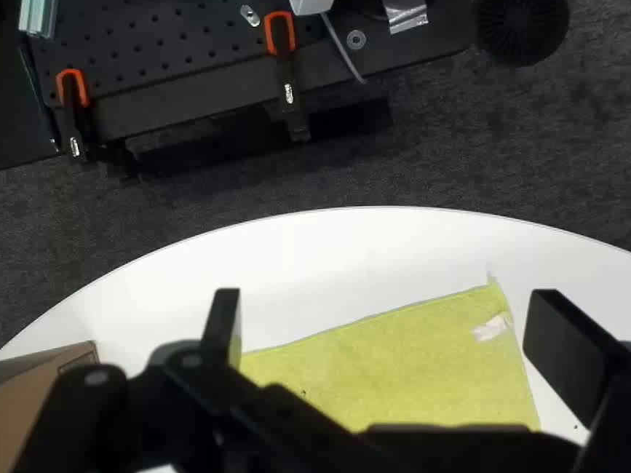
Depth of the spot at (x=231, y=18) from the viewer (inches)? 21.8 in
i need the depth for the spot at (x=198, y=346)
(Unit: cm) 12.0 cm
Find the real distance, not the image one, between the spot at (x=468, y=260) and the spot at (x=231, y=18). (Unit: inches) 14.1 in
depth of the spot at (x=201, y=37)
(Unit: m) 0.549 m
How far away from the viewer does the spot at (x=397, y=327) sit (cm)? 59.2 cm
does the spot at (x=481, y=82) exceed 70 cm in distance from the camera yes
